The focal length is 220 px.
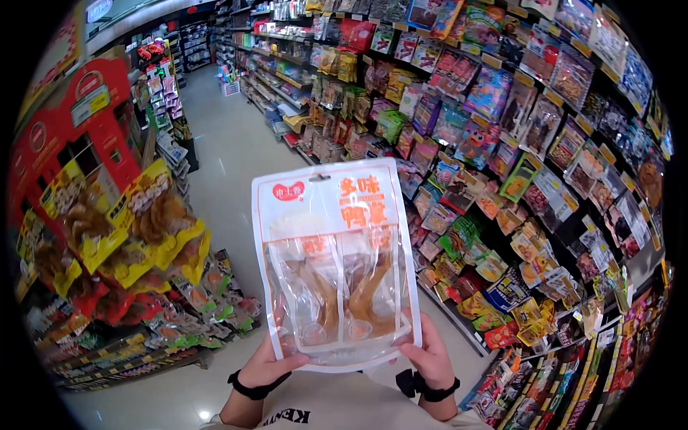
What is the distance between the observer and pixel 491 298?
3.414 feet

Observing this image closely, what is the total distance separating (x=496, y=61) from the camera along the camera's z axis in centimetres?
54.9

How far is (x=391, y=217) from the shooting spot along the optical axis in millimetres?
272

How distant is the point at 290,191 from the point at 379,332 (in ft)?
0.692

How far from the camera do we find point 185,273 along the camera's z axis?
1.480ft

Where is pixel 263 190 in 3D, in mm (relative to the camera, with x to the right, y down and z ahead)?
(-106, -32, 276)

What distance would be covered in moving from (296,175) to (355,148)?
142.1 cm

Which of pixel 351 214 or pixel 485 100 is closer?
pixel 351 214

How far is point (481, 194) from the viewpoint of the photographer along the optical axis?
984mm

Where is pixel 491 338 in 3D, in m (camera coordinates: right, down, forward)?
(1.018, 0.858, 1.094)

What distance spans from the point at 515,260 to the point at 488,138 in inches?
30.47

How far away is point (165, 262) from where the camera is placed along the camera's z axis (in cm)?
38.1

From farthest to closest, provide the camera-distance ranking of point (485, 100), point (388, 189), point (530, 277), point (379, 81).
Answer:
1. point (379, 81)
2. point (530, 277)
3. point (485, 100)
4. point (388, 189)

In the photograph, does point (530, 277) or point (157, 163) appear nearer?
point (157, 163)

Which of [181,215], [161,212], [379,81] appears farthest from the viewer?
[379,81]

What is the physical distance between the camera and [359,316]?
0.794 feet

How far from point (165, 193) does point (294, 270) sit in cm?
33.4

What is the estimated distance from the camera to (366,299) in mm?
248

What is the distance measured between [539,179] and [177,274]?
1437mm

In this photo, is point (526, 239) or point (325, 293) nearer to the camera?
point (325, 293)

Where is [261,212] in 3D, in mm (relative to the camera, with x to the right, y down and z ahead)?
(-105, -3, 268)

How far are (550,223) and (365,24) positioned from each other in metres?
1.490

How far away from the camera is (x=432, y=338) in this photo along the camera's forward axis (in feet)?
0.803
